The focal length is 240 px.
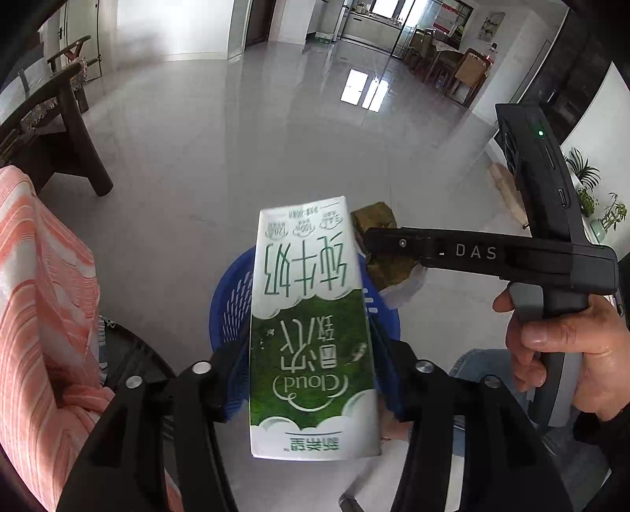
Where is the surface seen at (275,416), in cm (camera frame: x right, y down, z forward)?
(-1.4, 5.5, 7.4)

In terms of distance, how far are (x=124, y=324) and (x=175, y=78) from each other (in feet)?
5.779

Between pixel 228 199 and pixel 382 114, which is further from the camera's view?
pixel 382 114

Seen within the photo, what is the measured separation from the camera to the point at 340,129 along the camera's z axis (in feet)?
3.493

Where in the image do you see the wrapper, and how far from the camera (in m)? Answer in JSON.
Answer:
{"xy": [388, 268], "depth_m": 0.162}

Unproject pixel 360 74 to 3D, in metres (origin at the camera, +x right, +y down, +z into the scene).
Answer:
(0.457, -1.860, 1.806)

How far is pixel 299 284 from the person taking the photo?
0.329 feet

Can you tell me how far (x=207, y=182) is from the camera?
0.707 metres

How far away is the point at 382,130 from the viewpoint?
3.853ft

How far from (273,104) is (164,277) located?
1.055 metres

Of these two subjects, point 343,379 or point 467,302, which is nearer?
point 343,379

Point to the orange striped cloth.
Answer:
(43, 299)

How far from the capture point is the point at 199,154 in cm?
77.0

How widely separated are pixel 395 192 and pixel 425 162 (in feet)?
1.410

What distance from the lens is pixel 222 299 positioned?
0.957ft

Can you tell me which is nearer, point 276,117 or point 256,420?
point 256,420

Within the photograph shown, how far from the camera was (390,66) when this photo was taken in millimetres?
2587

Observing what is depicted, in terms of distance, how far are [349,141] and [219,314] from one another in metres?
1.013

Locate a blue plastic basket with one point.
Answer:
(232, 303)

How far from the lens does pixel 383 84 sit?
1.796 meters
